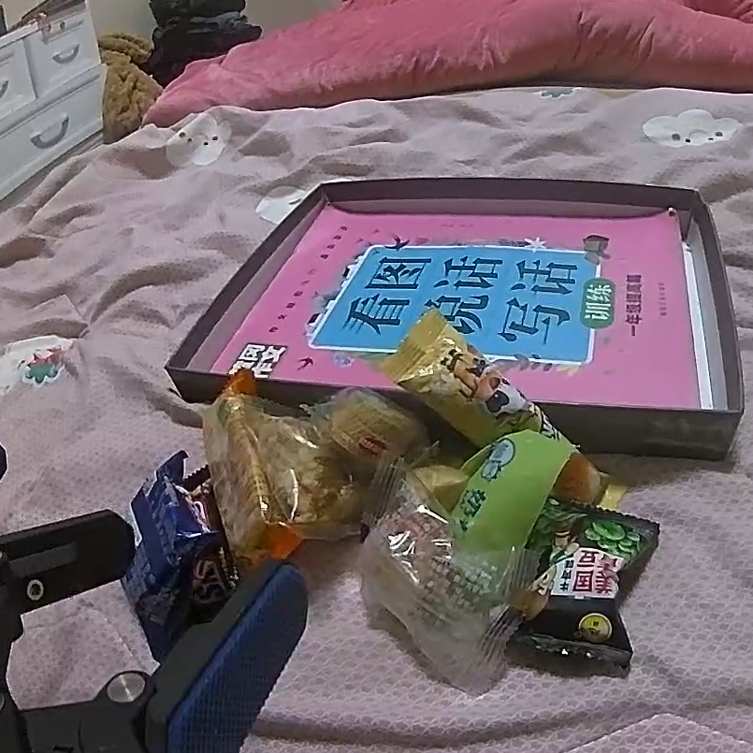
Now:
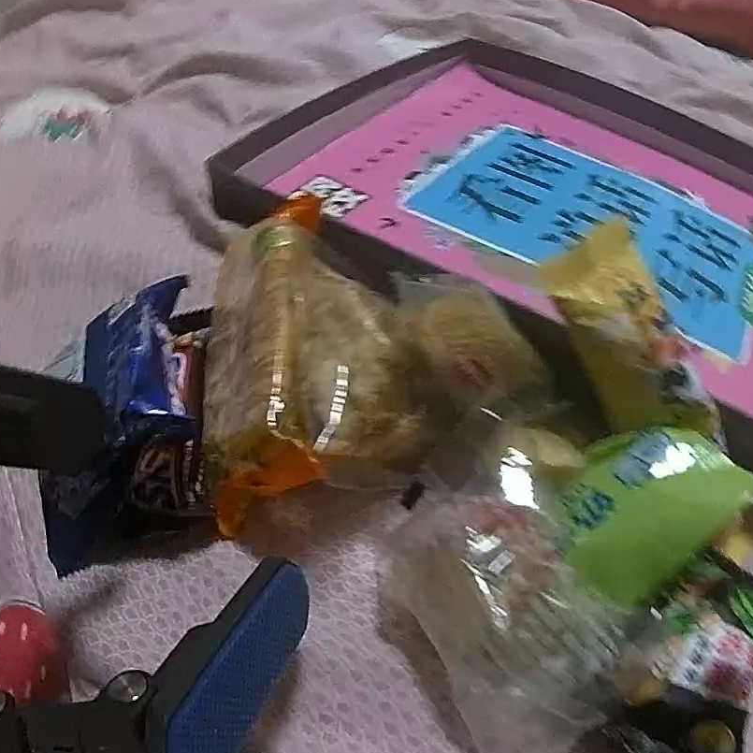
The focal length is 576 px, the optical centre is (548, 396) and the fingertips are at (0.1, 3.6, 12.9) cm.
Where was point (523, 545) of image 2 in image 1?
[419, 534]
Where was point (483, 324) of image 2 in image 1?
[367, 414]
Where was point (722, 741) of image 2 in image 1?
[602, 625]
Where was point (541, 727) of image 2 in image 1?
[479, 650]
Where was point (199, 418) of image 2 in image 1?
[222, 532]
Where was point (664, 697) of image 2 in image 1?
[549, 606]
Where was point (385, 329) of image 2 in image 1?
[312, 439]
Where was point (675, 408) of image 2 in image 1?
[508, 419]
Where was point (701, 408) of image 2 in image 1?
[525, 413]
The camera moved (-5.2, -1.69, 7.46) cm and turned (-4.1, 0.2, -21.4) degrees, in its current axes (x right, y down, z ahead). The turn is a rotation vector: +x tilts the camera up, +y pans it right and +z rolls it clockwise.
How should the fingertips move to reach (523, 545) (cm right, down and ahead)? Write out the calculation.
Same point in image 1: (419, 534)
Lens distortion: small
With the camera's turn undone = (419, 534) rotated by (4.1, -0.2, 21.4) degrees = (385, 436)
Parallax in x = 385 - 523 = -138 px
Pixels from centre = 385 - 548 = -163 px
Depth = (focal length * move right - pixels from centre * move ahead) / parallax = (576 * (-5.2) - (-163) * 7.46) / (-138) = (-2995.2 - (-1215.98)) / (-138) = -1779.22 / (-138) = 12.9 cm
Right of the camera = (x - centre x) * depth / focal length = (523 - 548) * 12.9 / 576 = -0.6 cm
Down from the camera = (y - centre y) * depth / focal length = (545 - 396) * 12.9 / 576 = 3.3 cm
Offset = (right, down, depth) - fingertips = (-0.6, 3.3, 12.9) - (0.1, 3.6, 12.9) = (-0.7, -0.3, 0.0) cm
Would closing now pinch that exact spot? yes
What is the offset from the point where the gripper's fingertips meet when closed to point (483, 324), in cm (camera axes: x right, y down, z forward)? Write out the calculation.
Same point in image 1: (367, 414)
Lens distortion: too large to triangulate
Depth: about 15.1 cm
Right of the camera = (x - centre x) * depth / focal length = (483 - 548) * 15.1 / 576 = -1.7 cm
Down from the camera = (y - centre y) * depth / focal length = (324 - 396) * 15.1 / 576 = -1.9 cm
Offset = (right, down, depth) - fingertips = (-1.7, -1.9, 15.1) - (0.1, 3.6, 12.9) = (-1.8, -5.5, 2.2) cm
Would closing now pinch that exact spot? no
